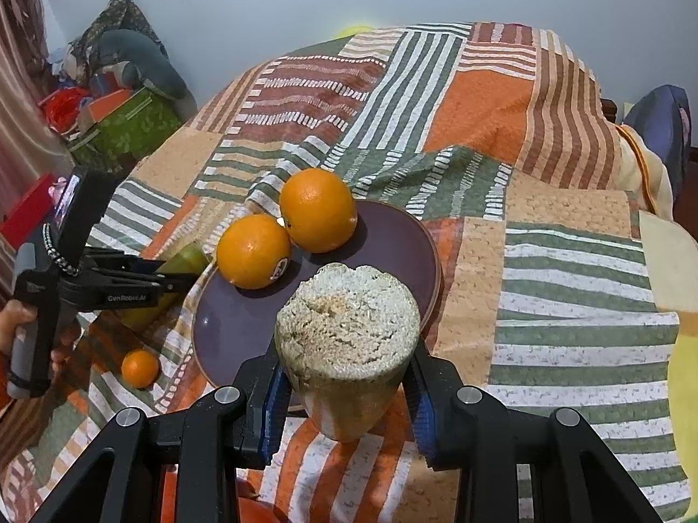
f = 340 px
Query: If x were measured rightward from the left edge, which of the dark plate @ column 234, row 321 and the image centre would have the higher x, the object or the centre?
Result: the centre
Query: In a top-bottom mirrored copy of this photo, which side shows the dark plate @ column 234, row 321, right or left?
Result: left
